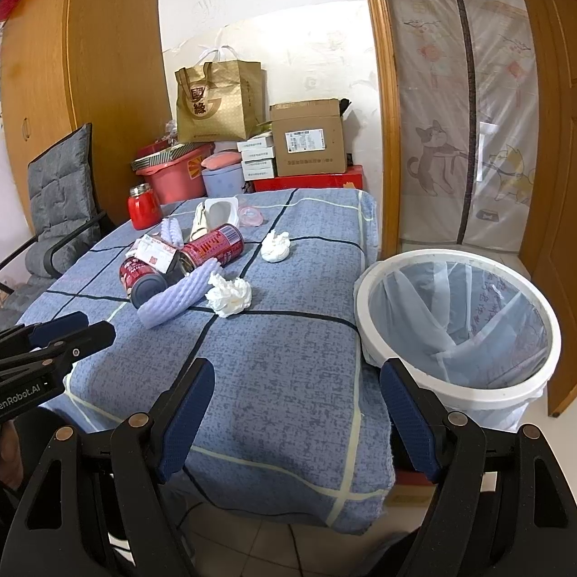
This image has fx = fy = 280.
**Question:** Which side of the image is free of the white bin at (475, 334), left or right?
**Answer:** Left

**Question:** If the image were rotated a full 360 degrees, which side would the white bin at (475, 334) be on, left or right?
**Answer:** Right

